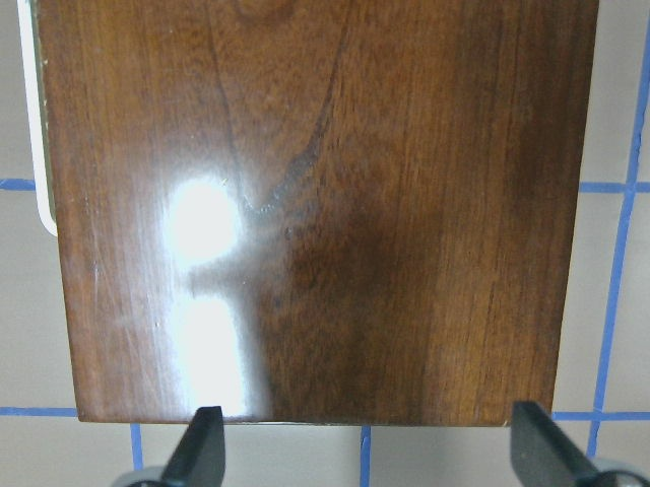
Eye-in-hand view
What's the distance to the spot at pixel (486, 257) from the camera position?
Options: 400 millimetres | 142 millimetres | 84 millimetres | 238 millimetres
238 millimetres
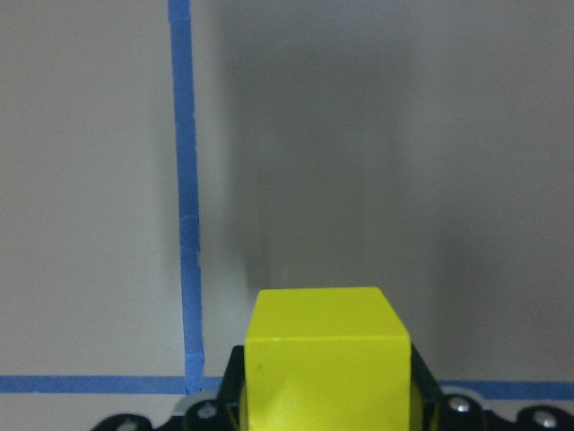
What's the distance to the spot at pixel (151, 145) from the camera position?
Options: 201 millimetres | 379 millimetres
201 millimetres
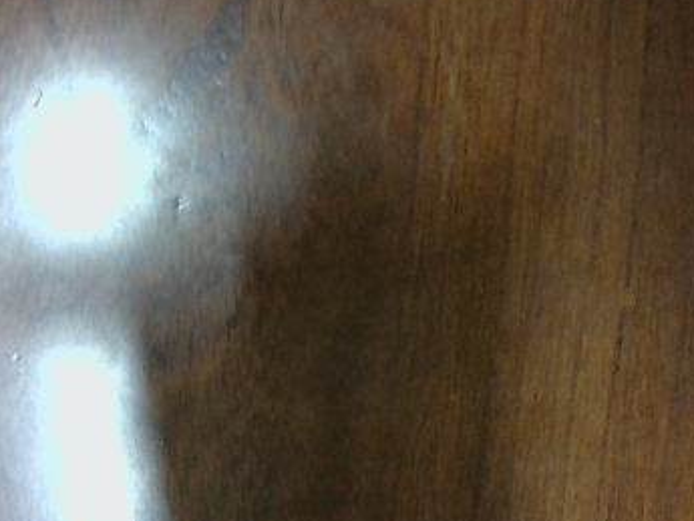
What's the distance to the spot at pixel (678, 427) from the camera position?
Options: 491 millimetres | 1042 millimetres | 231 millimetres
231 millimetres
